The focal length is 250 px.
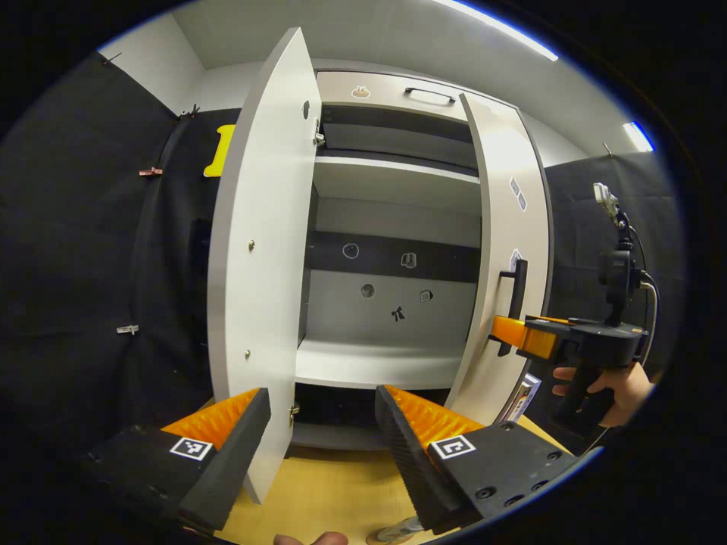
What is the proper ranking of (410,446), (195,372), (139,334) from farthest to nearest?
(195,372) → (139,334) → (410,446)

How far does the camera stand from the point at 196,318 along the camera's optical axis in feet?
2.52

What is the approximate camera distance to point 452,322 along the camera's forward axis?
0.70m

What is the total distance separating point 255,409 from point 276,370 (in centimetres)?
17.5

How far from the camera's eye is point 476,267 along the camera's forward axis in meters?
0.70

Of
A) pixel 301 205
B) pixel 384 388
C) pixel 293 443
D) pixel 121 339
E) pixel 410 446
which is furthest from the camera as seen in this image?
pixel 121 339

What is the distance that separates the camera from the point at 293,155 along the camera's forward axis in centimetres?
25.8

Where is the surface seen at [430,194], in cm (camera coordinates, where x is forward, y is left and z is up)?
(56.6, -17.4, 21.8)

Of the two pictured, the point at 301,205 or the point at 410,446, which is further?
the point at 301,205

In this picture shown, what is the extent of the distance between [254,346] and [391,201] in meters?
0.59

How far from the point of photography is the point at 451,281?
2.278 ft

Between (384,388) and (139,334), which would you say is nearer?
(384,388)

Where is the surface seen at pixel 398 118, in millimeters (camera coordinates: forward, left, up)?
(440, -98, 390)

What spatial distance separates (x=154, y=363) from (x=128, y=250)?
0.57 metres

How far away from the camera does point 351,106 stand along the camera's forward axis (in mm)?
399

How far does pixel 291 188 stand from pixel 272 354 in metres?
0.23

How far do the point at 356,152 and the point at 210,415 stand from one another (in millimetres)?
778

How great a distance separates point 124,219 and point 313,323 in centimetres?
80.5

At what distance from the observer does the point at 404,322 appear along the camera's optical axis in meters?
0.69

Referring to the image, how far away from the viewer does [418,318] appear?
689mm

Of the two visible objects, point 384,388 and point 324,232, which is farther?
point 324,232

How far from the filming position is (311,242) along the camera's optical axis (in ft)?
2.00

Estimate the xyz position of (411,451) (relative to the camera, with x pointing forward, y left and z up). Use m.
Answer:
(0.071, -0.024, -0.081)
